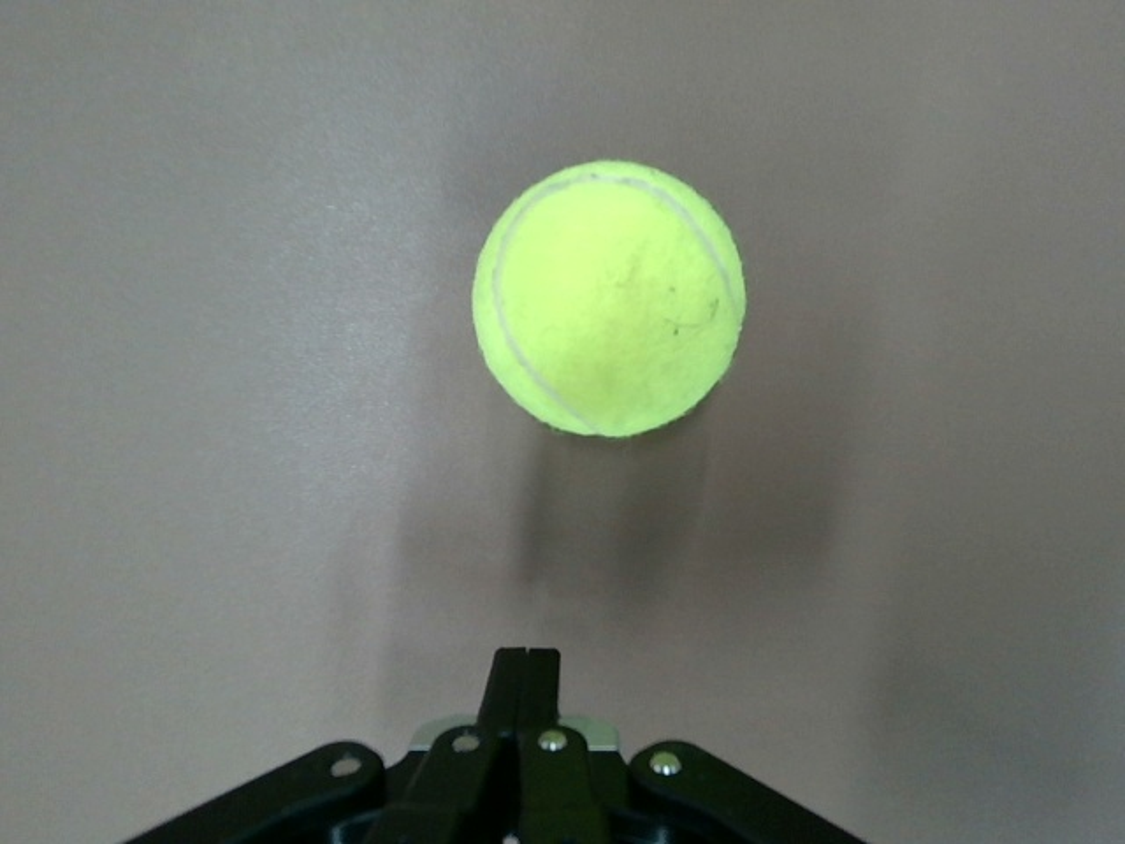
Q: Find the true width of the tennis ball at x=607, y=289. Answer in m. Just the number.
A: 0.064
